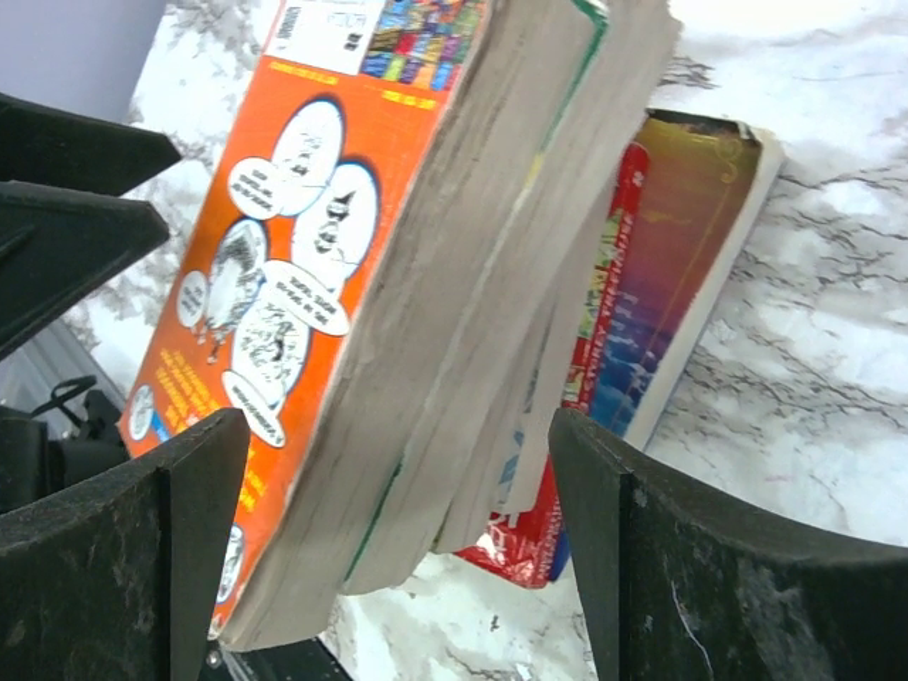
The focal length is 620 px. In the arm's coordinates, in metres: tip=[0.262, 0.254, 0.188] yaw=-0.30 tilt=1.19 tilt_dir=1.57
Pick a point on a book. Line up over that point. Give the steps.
Book: pixel (437, 121)
Where the gripper would land: (627, 445)
Offset right in the image ≈ 0.021 m (as if seen from straight overhead; perspective puts the point's pixel left of the landing spot)
Offset up in the image ≈ 0.066 m
Image right, in the arm's axes = (cos(yaw), sin(yaw)) = (cos(-0.30), sin(-0.30)) = (0.955, -0.296)
Image up, in the arm's axes = (-sin(yaw), cos(yaw)) = (0.296, 0.955)
Move = offset right × image right + offset up × image up = 0.021 × (0.955, -0.296) + 0.066 × (0.296, 0.955) = (0.040, 0.057) m
New position = tip + move = (0.262, 0.254) + (0.040, 0.057) = (0.302, 0.311) m
Distance to move = √(0.040² + 0.057²) = 0.070 m
Lined up before moving (within 0.02 m)? 0.070 ≥ 0.02, so no
